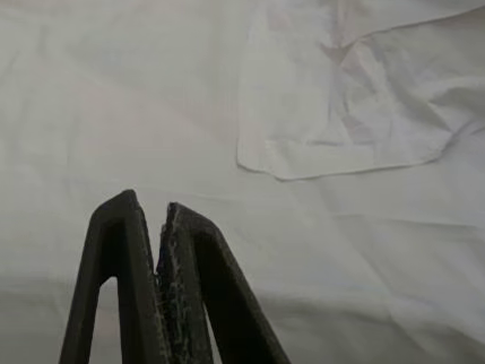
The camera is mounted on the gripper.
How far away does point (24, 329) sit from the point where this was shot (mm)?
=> 386
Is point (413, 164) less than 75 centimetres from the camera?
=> yes
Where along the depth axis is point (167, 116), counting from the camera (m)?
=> 0.466
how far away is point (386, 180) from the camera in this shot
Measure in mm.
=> 442
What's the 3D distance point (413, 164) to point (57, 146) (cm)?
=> 20.8
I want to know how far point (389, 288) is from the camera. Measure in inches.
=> 16.1
